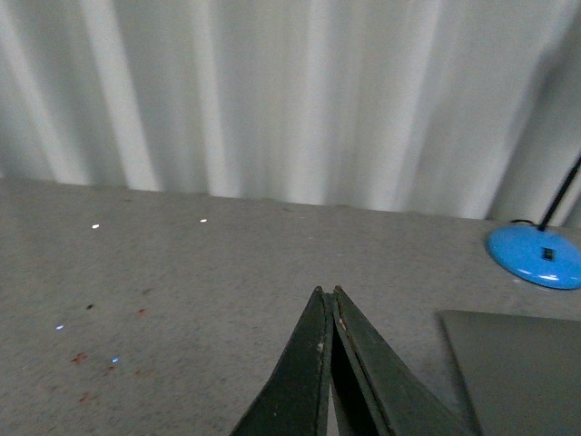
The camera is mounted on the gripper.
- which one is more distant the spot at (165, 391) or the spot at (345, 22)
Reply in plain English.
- The spot at (345, 22).
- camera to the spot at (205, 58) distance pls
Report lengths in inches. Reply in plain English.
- I'd say 20.5 inches.
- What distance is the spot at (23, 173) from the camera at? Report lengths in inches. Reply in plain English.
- About 27.3 inches from the camera.
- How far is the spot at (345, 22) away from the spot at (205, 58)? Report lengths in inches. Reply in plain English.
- 8.0 inches or so.
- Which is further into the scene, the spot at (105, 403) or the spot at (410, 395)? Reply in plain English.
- the spot at (105, 403)
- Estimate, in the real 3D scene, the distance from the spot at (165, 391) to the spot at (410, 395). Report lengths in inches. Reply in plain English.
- I get 13.5 inches.
